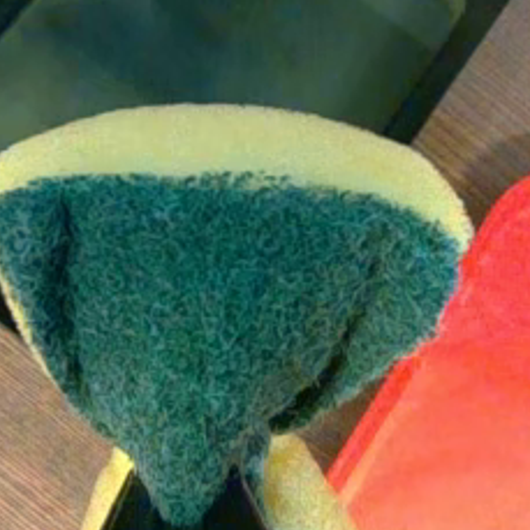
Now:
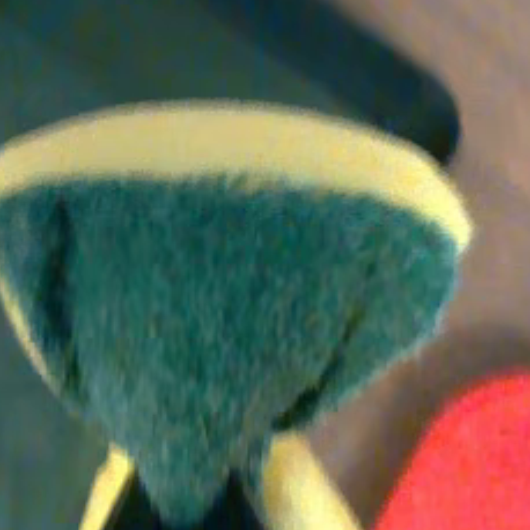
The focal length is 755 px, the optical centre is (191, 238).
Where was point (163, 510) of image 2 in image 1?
on the gripper
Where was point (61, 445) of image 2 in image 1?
hidden
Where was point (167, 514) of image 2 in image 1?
on the gripper
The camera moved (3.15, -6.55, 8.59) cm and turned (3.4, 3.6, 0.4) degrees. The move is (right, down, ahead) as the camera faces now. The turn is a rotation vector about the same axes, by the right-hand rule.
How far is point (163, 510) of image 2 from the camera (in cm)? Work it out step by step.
Same point in image 1: it moves with the camera, so can't triangulate
Depth by eye ≈ 7.8 cm
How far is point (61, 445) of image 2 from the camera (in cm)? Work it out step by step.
Same point in image 1: hidden, so can't triangulate
Depth by eye ≈ 26.3 cm
